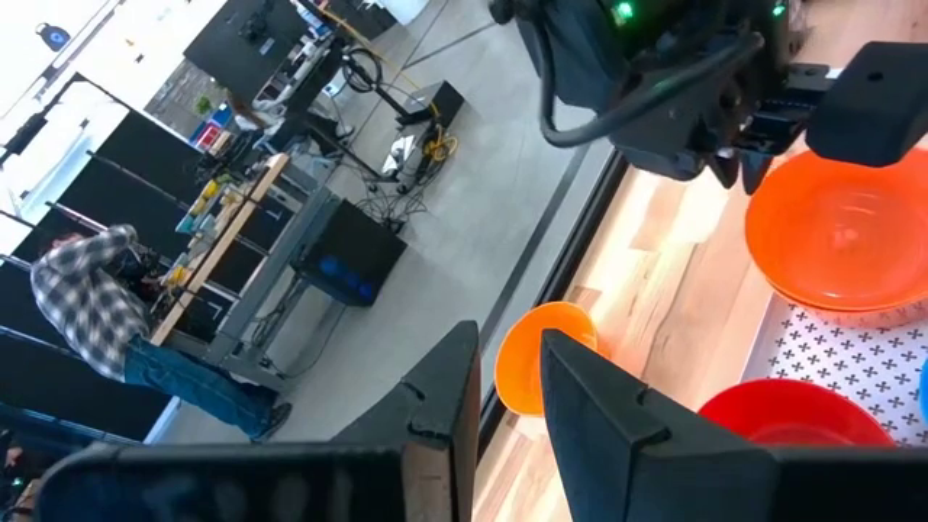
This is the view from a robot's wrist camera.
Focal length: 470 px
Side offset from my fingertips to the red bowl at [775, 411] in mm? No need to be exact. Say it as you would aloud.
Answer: One hundred ninety-seven millimetres to the right.
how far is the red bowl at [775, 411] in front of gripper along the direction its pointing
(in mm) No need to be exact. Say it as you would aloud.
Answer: One hundred sixty-seven millimetres.
